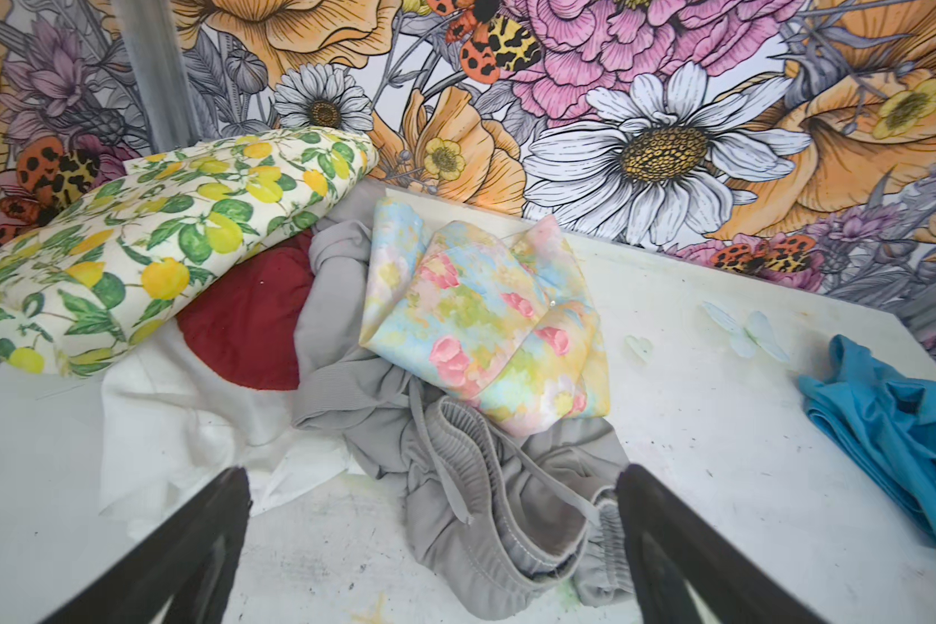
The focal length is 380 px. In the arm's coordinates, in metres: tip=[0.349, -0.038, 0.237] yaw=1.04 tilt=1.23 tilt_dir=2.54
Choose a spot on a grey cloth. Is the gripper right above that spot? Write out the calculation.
Grey cloth: at (521, 493)
Spot straight below the gripper: (359, 598)
Offset right in the image ≈ 0.113 m
Offset up in the image ≈ 0.057 m
Image right, in the arm's axes = (cos(yaw), sin(yaw)) = (cos(1.04), sin(1.04)) = (0.506, 0.862)
Image up, in the arm's axes = (-sin(yaw), cos(yaw)) = (-0.862, 0.506)
Move = offset right × image right + offset up × image up = 0.113 × (0.506, 0.862) + 0.057 × (-0.862, 0.506) = (0.008, 0.126) m
Goal = tip + move = (0.349, -0.038) + (0.008, 0.126) = (0.357, 0.088) m
Distance to move = √(0.008² + 0.126²) = 0.126 m
Lined up (within 0.02 m)? 0.126 ≥ 0.02, so no
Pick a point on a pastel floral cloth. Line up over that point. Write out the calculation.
Pastel floral cloth: at (480, 313)
Spot straight below the gripper: (359, 598)
Offset right in the image ≈ 0.069 m
Offset up in the image ≈ 0.163 m
Image right, in the arm's axes = (cos(yaw), sin(yaw)) = (cos(1.04), sin(1.04)) = (0.506, 0.862)
Image up, in the arm's axes = (-sin(yaw), cos(yaw)) = (-0.862, 0.506)
Move = offset right × image right + offset up × image up = 0.069 × (0.506, 0.862) + 0.163 × (-0.862, 0.506) = (-0.106, 0.142) m
Goal = tip + move = (0.349, -0.038) + (-0.106, 0.142) = (0.243, 0.104) m
Distance to move = √((-0.106)² + 0.142²) = 0.177 m
Already lined up (within 0.02 m)? 0.177 ≥ 0.02, so no
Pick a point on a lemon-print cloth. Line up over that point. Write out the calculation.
Lemon-print cloth: at (80, 288)
Spot straight below the gripper: (359, 598)
Offset right in the image ≈ -0.158 m
Offset up in the image ≈ 0.094 m
Image right, in the arm's axes = (cos(yaw), sin(yaw)) = (cos(1.04), sin(1.04)) = (0.506, 0.862)
Image up, in the arm's axes = (-sin(yaw), cos(yaw)) = (-0.862, 0.506)
Move = offset right × image right + offset up × image up = -0.158 × (0.506, 0.862) + 0.094 × (-0.862, 0.506) = (-0.161, -0.089) m
Goal = tip + move = (0.349, -0.038) + (-0.161, -0.089) = (0.188, -0.127) m
Distance to move = √((-0.161)² + (-0.089)²) = 0.184 m
Already lined up (within 0.02 m)? 0.184 ≥ 0.02, so no
